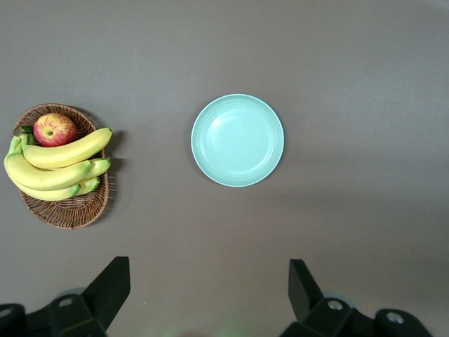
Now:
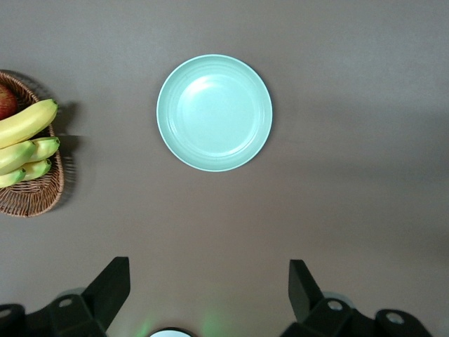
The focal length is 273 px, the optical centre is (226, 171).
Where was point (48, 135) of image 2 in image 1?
[101, 156]
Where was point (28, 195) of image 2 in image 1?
[73, 210]
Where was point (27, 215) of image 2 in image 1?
[73, 227]
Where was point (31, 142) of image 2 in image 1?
[90, 161]
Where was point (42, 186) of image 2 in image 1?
[86, 202]
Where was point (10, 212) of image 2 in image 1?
[57, 224]
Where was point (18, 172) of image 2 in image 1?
[76, 186]
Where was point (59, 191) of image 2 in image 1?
[103, 205]
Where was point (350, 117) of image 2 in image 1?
[345, 142]
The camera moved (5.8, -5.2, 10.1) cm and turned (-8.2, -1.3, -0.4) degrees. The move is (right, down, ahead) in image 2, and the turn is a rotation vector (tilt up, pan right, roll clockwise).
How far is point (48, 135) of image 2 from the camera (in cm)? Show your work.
Match in image 1: (101, 156)
Lens distortion: small
Without the rotation = (101, 156) rotated by (8.2, 1.3, 0.4) degrees = (106, 116)
Disparity in x = 106 - 48 = 58 px
Pixels from centre = 106 - 226 = -120 px
Depth = (focal length * move right - pixels from centre * move ahead) / disparity = (273 * 5.8 - (-120) * 10.1) / 58 = (1583.4 - (-1212)) / 58 = 2795.4 / 58 = 48.2 cm
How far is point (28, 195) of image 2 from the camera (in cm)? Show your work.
Match in image 1: (73, 210)
Lens distortion: small
Without the rotation = (73, 210) rotated by (8.2, 1.3, 0.4) degrees = (82, 169)
Disparity in x = 82 - 28 = 54 px
Pixels from centre = 82 - 226 = -144 px
Depth = (focal length * move right - pixels from centre * move ahead) / disparity = (273 * 5.8 - (-144) * 10.1) / 54 = (1583.4 - (-1454.4)) / 54 = 3037.8 / 54 = 56.3 cm
